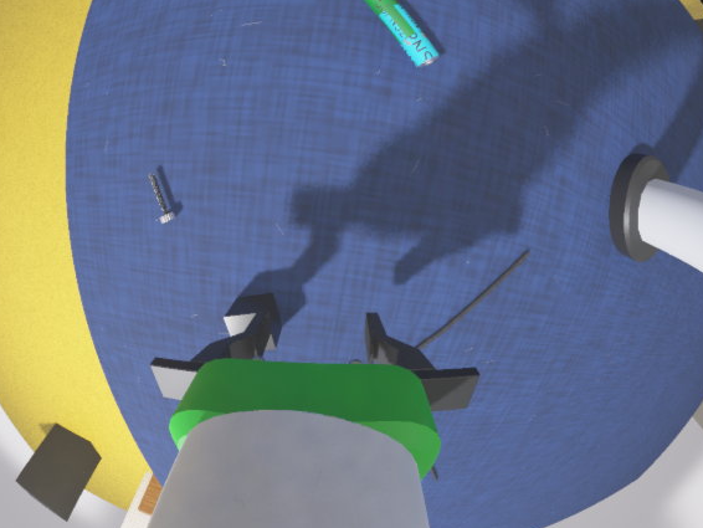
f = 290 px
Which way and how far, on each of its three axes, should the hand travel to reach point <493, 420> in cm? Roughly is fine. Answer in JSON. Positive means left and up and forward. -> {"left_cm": -16, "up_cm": -13, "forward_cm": 3}
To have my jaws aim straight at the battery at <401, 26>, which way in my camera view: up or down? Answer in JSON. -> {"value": "up"}
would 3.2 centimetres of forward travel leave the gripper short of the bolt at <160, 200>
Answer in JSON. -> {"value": false}
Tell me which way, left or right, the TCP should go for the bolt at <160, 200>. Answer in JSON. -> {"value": "left"}
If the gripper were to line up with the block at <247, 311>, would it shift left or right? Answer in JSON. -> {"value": "left"}
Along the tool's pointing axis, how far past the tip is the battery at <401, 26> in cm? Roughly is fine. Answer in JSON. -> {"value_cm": 1}
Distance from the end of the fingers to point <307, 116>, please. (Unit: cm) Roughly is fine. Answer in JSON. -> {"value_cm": 11}
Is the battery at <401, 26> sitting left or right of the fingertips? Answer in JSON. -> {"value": "right"}
